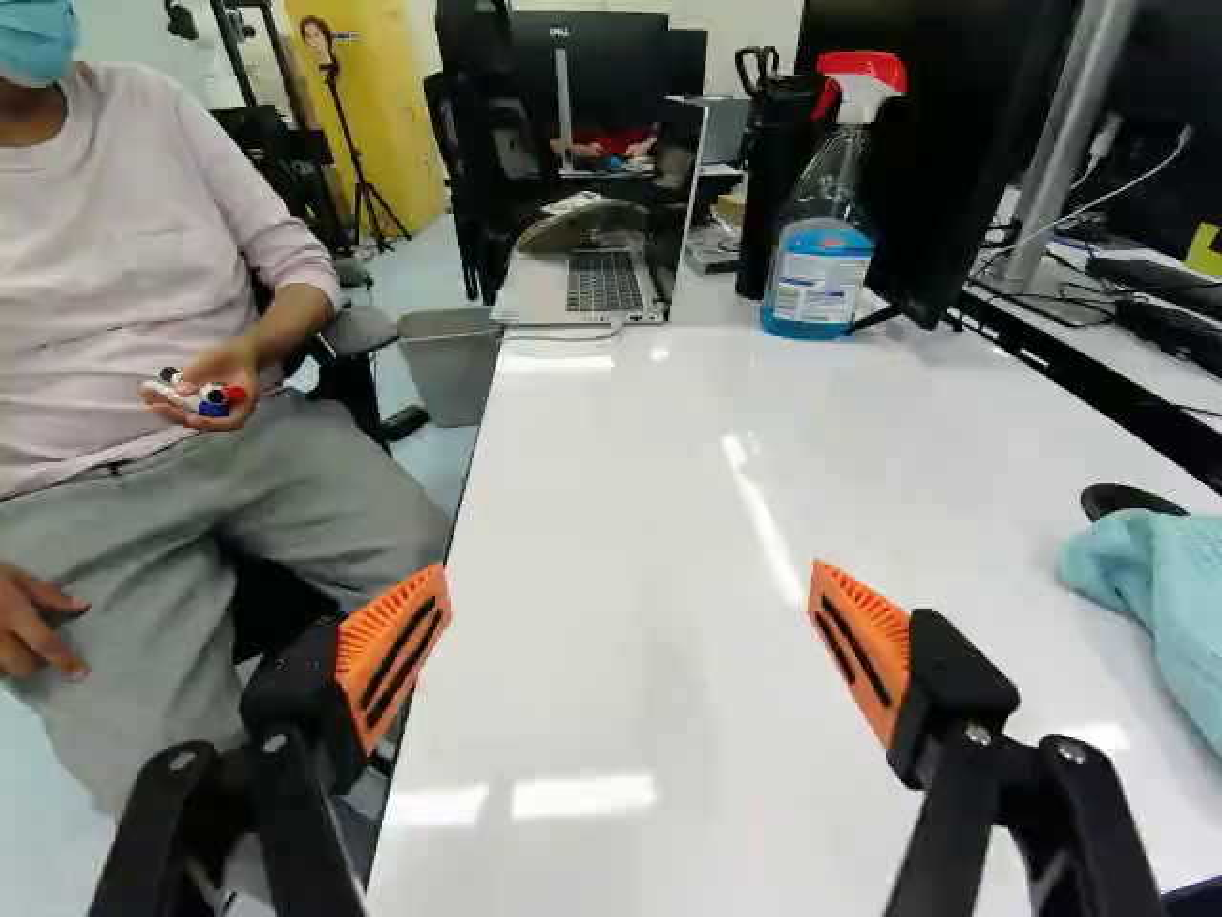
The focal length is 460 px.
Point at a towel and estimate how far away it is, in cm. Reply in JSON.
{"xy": [1142, 572], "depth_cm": 25.5}
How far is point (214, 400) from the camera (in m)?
0.47
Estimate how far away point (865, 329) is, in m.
0.58
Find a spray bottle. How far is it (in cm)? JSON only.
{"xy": [825, 237], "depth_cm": 48.4}
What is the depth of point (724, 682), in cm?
22.5
